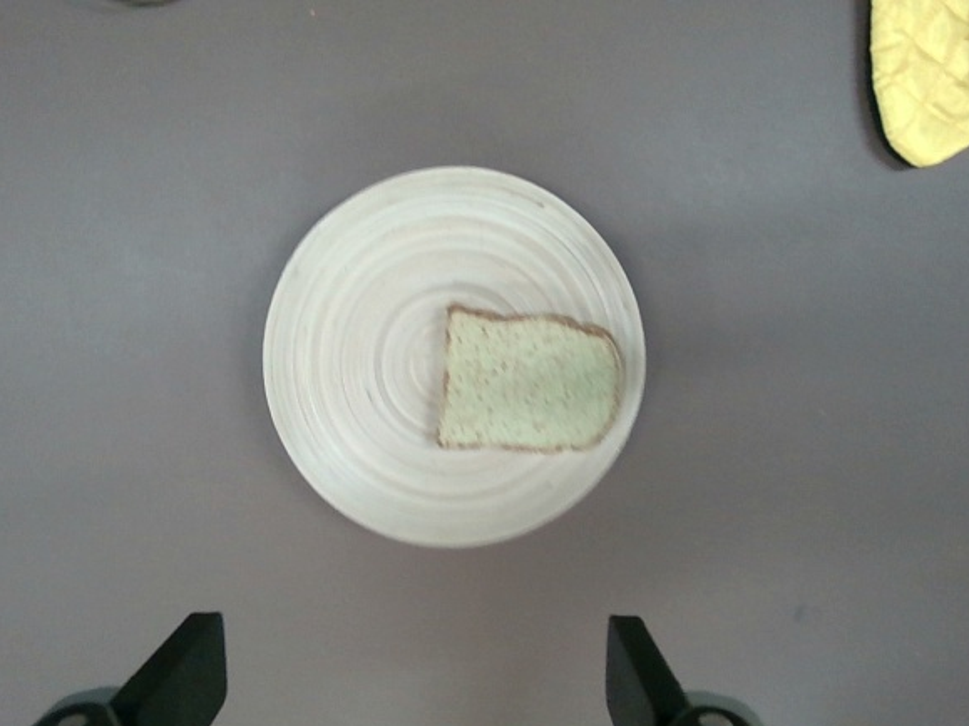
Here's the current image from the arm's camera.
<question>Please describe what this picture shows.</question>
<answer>The picture shows a slice of bread, or a realistic imitation of one, on a round whitish plate, with part of a yellow quilted item at the upper right and two dark gripper fingers at the bottom edge.</answer>
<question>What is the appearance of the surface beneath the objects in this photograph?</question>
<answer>The objects rest on a plain, smooth grey surface.</answer>
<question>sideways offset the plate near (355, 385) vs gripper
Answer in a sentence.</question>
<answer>Compared with the fingertips, the plate near (355, 385) sits off to the side by 2.9 inches to the left.</answer>
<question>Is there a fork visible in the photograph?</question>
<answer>No, there is not.</answer>
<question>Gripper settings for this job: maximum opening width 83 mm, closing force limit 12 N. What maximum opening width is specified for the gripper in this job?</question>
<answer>The specified maximum opening width is 83 mm.</answer>
